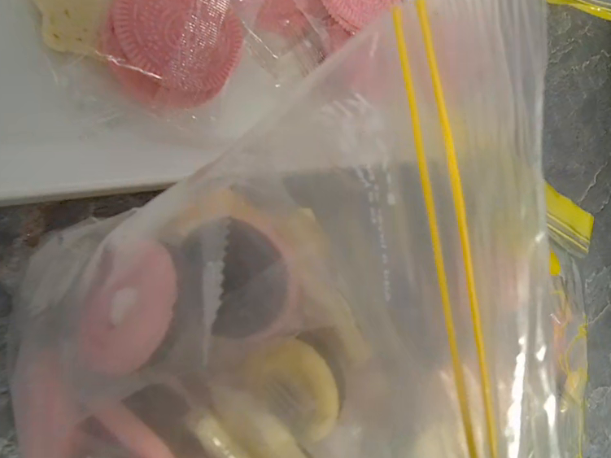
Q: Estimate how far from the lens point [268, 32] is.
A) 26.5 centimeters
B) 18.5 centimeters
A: A
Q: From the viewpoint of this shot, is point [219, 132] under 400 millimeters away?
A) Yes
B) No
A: A
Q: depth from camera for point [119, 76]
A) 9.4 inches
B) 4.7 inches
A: A
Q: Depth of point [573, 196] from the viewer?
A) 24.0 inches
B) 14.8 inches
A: B
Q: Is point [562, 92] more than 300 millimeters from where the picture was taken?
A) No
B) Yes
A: B
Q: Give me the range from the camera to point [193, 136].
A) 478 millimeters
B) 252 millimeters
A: B
